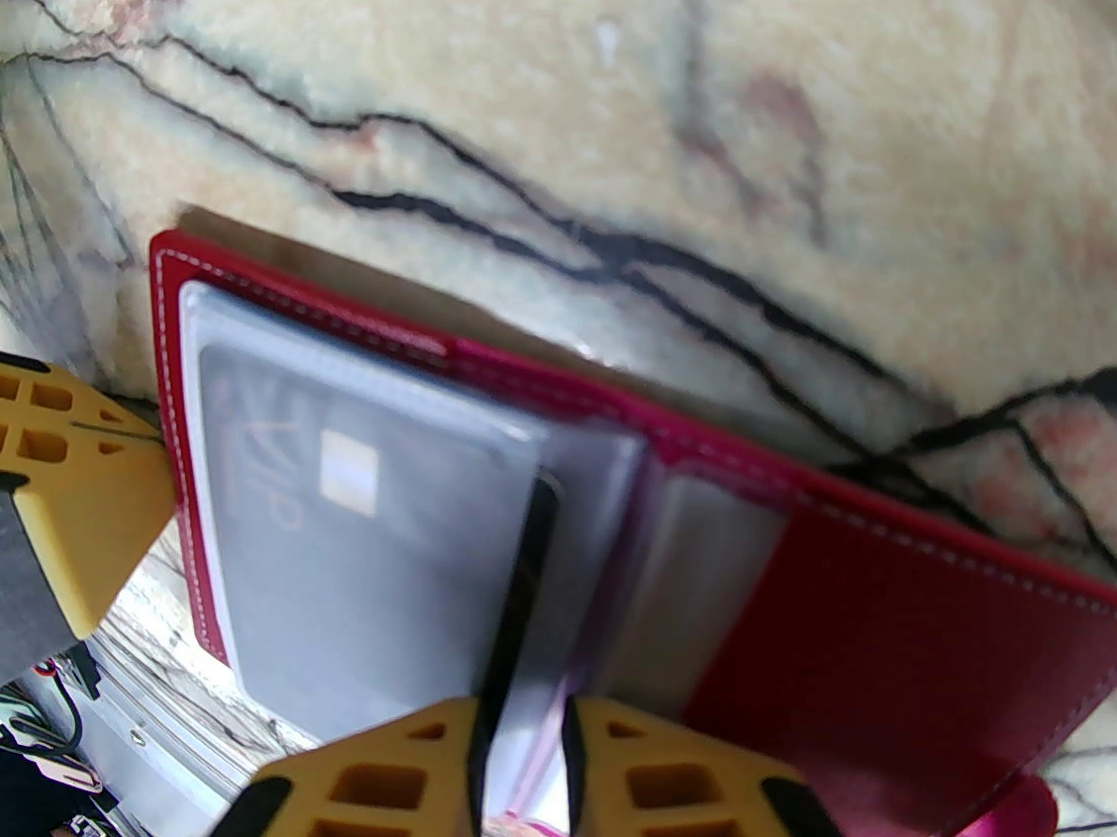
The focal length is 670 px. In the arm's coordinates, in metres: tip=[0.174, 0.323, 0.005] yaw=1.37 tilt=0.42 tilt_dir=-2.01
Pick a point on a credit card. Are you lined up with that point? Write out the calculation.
Credit card: at (533, 543)
Going straight down, the gripper lands at: (547, 671)
Offset right in the image ≈ 0.000 m
Offset up in the image ≈ 0.030 m
Image right, in the arm's axes = (cos(yaw), sin(yaw)) = (cos(1.37), sin(1.37)) = (0.199, 0.980)
Image up, in the arm's axes = (-sin(yaw), cos(yaw)) = (-0.980, 0.199)
Move = offset right × image right + offset up × image up = 0.000 × (0.199, 0.980) + 0.030 × (-0.980, 0.199) = (-0.029, 0.006) m
Goal = tip + move = (0.174, 0.323) + (-0.029, 0.006) = (0.145, 0.329) m
Length of the move = √((-0.029)² + 0.006²) = 0.030 m
Lined up (within 0.02 m)? 0.030 ≥ 0.02, so no
